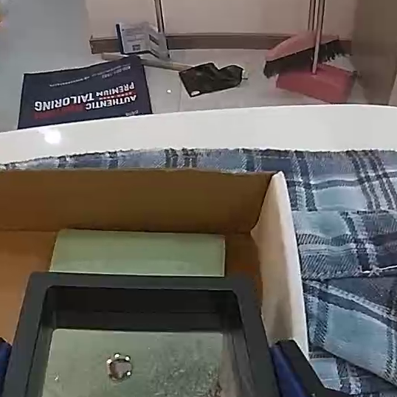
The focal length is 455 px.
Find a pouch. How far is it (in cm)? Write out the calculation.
Pixel: (138, 252)
Opposite edges: (53, 250), (224, 256)
Span in the image = sqrt((224 - 53)^2 + (256 - 250)^2) = 171 px
Actual span ≈ 6.9 cm
Depth = focal length * actual span / span in the image = 455 * 6.9 / 171 = 18.4 cm
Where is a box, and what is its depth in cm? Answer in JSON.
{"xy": [35, 197], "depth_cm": 18.0}
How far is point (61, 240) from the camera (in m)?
0.187
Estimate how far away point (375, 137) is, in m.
0.224
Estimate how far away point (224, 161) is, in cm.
22.3
